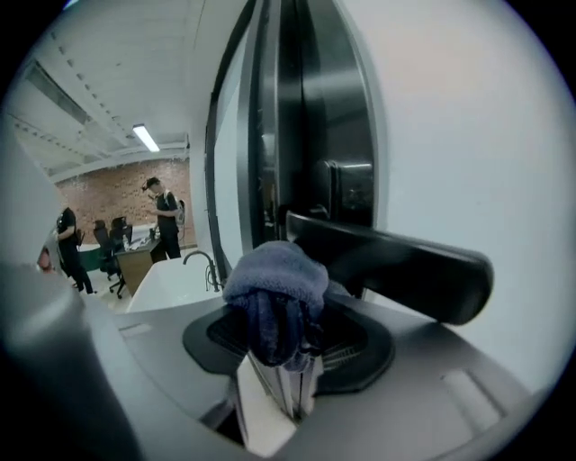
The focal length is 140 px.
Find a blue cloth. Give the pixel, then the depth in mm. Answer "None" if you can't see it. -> (275, 280), 75 mm
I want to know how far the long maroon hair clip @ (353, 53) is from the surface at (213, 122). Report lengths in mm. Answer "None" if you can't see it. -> None
